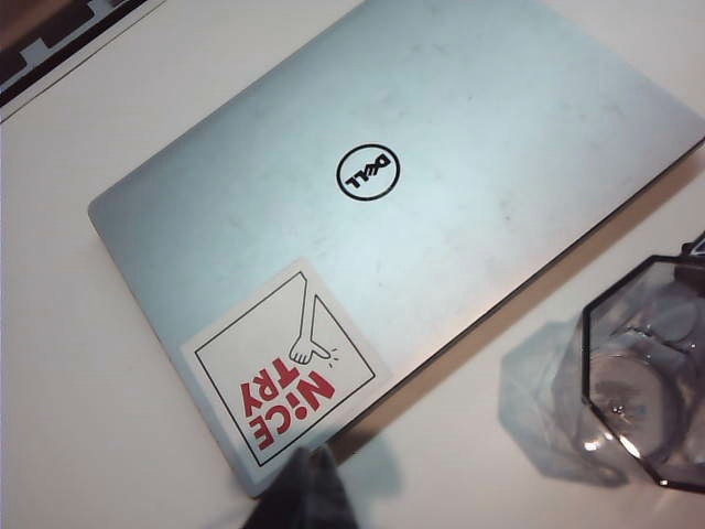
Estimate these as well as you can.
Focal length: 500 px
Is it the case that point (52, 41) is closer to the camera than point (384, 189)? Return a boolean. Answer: false
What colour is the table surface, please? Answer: The table surface is white or off-white.
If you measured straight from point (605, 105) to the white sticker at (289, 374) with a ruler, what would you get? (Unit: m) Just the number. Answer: 0.241
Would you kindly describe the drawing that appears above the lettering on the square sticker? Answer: It is a line drawing of an arm reaching down with a hand giving a thumbs-up-like gesture.
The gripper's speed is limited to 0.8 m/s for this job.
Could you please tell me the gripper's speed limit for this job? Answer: It is 0.8 m/s.
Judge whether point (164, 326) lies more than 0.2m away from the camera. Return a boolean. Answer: true
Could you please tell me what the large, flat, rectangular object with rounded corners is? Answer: It is a closed Dell laptop.
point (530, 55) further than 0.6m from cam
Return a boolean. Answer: false
